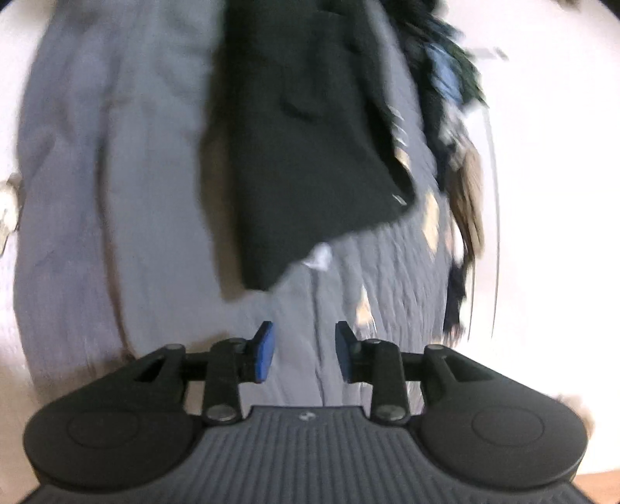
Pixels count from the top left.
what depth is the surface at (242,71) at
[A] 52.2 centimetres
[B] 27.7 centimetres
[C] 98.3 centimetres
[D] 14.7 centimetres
[D]
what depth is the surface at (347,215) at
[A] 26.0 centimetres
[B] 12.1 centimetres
[A]
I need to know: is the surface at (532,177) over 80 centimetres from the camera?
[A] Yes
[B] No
[A]
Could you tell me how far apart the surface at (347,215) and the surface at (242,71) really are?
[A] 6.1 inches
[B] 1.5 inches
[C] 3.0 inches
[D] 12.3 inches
[A]
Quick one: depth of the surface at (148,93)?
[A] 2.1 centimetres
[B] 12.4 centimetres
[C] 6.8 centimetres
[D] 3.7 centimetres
[B]
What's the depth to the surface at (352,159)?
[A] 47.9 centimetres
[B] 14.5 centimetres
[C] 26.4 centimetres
[C]
